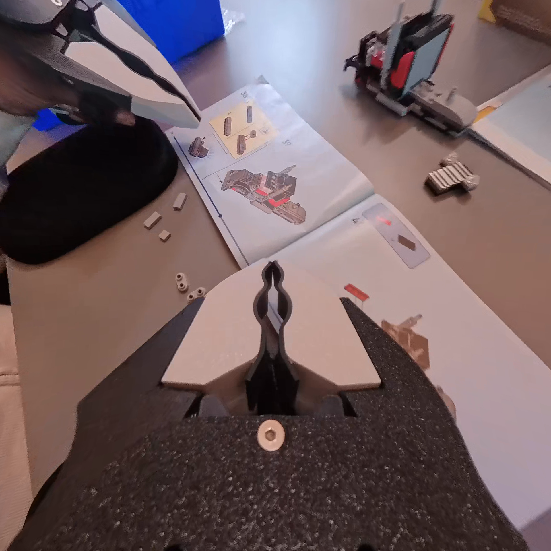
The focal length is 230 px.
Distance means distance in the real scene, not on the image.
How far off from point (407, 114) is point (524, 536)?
0.957ft

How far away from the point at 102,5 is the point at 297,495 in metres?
0.308

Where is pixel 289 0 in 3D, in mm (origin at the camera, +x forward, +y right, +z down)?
(305, 19, -363)

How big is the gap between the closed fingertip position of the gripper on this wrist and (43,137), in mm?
356

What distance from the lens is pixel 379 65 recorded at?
199mm

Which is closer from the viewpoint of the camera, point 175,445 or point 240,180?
point 175,445

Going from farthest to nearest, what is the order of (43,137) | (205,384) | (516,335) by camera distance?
(43,137), (516,335), (205,384)

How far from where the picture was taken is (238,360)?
0.070 meters

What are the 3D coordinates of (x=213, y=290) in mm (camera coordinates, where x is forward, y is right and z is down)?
(99, -27, 6)

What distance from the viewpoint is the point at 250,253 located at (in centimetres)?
18.7

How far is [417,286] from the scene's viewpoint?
0.523 feet

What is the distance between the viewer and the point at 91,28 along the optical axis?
17.2cm

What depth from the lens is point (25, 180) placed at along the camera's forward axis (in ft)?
0.759

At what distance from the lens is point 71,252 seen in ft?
0.712

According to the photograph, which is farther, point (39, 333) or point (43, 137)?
point (43, 137)

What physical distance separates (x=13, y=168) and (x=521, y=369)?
19.90 inches

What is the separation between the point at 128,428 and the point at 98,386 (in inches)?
5.55

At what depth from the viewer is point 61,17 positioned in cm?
15.6

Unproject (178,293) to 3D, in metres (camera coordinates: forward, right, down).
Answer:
(0.186, -0.078, 0.014)

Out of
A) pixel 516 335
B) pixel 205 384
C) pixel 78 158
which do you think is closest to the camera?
pixel 205 384

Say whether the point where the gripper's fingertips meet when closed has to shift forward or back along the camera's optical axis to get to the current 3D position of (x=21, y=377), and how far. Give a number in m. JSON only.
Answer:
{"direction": "forward", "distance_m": 0.037}

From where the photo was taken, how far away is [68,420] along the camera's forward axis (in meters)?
0.165

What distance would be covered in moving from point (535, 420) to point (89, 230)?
346 millimetres

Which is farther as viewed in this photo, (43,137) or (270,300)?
(43,137)

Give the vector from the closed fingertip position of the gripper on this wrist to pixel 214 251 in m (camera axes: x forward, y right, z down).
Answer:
(0.050, -0.049, -0.012)

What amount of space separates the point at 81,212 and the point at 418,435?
0.896 ft

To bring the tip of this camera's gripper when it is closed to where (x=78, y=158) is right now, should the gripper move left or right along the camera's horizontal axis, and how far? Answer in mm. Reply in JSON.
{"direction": "left", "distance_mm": 196}
